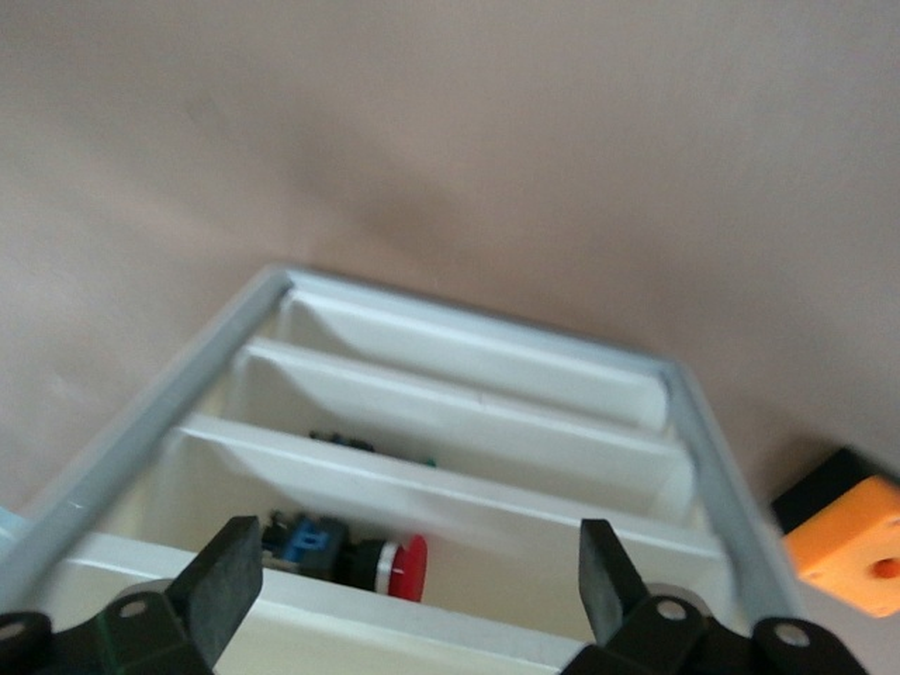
For the fingers to point straight at the drawer seen at (464, 317), how much horizontal and vertical travel is needed? Answer: Right 17 millimeters; up 62 millimeters
Right or left: which way to slide the gripper toward the red-capped push-button seen at (369, 558)? Answer: Left
Tell me the up/down offset of the red-capped push-button seen at (369, 558) relative to the end effector's line of sight in the wrist image. Answer: Down 44 millimeters
If we only count the gripper's forward direction, how far is the drawer seen at (464, 317) from the fingertips? Answer: 199 millimeters
